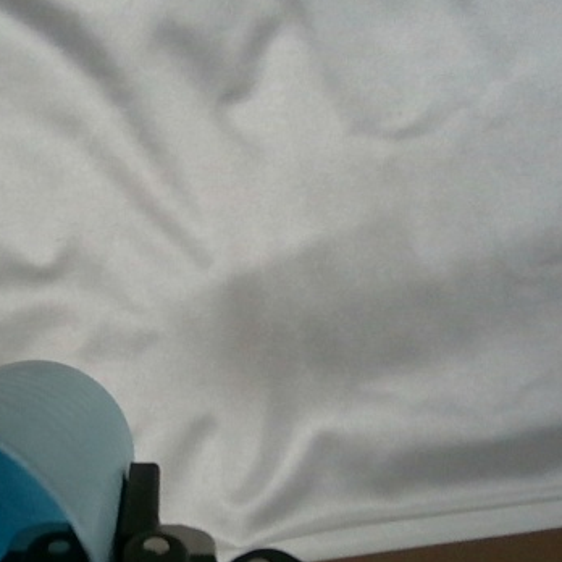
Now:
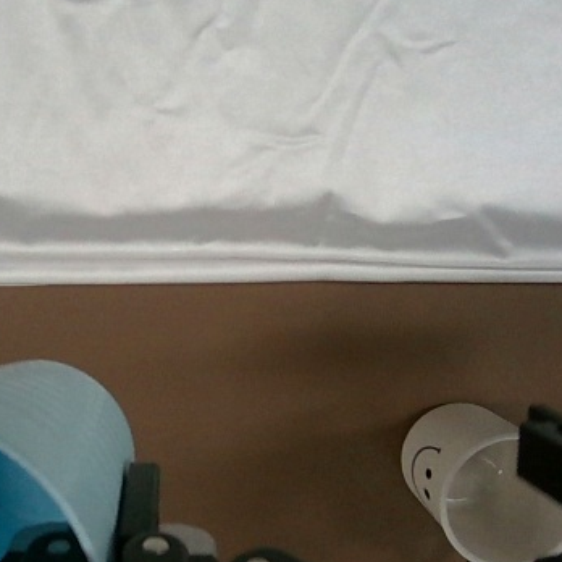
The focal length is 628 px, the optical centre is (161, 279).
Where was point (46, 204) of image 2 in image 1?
[402, 432]
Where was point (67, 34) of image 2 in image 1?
[391, 186]
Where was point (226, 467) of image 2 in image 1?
out of view
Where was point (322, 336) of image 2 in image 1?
out of view
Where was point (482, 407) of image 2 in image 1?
out of view
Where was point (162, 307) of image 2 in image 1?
out of view
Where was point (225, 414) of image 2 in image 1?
out of view
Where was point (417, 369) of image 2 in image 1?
out of view
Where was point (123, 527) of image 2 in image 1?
on the gripper
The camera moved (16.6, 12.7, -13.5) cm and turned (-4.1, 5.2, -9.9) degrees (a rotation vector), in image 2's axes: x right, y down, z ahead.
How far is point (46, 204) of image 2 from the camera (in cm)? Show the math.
In image 1: (402, 432)
Lens distortion: small
Corrected for the turn = (402, 432) rotated by (4.1, -5.2, 9.9) degrees = (311, 414)
Disparity in x = 311 − 46 = 265 px
Pixels from centre = 311 − 161 = 150 px
Depth = (focal length × move right − pixels from centre × move ahead) / disparity = (628 × 16.6 − 150 × (-13.5)) / 265 = (10424.8 − (-2025)) / 265 = 12449.8 / 265 = 47.0 cm
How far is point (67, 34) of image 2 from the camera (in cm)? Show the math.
In image 1: (391, 186)
Lens distortion: small
Corrected for the turn = (391, 186) rotated by (4.1, -5.2, 9.9) degrees = (347, 179)
Disparity in x = 347 − 67 = 280 px
Pixels from centre = 347 − 161 = 186 px
Depth = (focal length × move right − pixels from centre × move ahead) / disparity = (628 × 16.6 − 186 × (-13.5)) / 280 = (10424.8 − (-2511)) / 280 = 12935.8 / 280 = 46.2 cm
